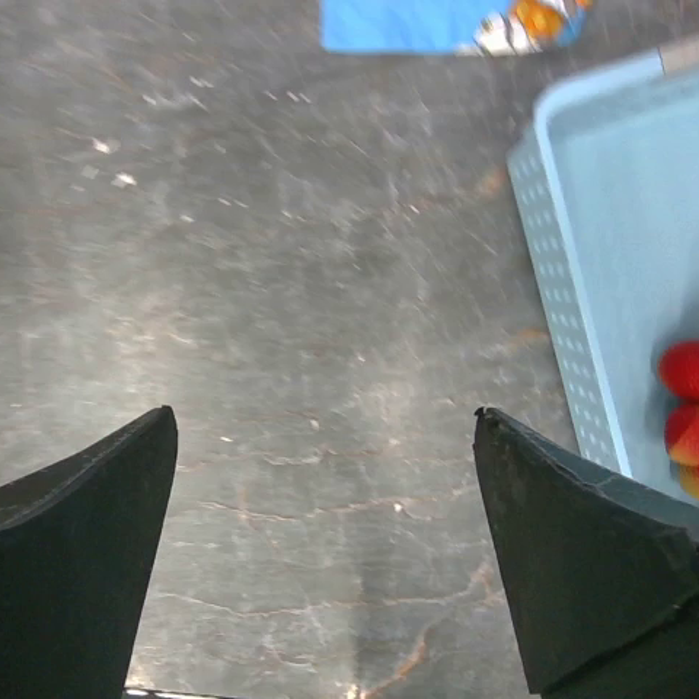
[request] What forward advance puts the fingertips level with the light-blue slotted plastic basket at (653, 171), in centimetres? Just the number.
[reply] 22.6
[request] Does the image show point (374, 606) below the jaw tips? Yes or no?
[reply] Yes
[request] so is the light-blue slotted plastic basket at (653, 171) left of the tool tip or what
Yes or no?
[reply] No
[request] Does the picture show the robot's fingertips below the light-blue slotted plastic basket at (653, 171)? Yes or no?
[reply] Yes
